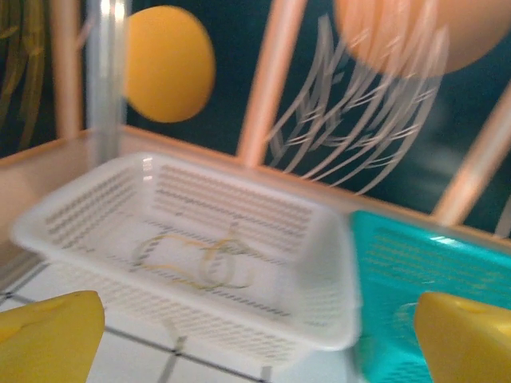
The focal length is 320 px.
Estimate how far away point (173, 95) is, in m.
0.529
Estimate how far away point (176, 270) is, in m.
0.435
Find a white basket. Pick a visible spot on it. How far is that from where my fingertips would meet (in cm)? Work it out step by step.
Where the fingertips would meet: pixel (258, 308), depth ~ 9.4 cm
White basket: pixel (297, 305), depth ~ 42.5 cm
Ahead = object depth - fingertip depth = 42.5 - 9.4 = 33.1 cm
Right of the fingertips ~ 5.7 cm
Down from the fingertips ~ 11.7 cm
Straight-line distance = sqrt(ahead**2 + right**2 + down**2) = sqrt(33.1**2 + 5.7**2 + 11.7**2) = 35.6 cm
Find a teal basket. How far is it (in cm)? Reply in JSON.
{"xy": [407, 261], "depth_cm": 51.7}
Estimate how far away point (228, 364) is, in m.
0.341
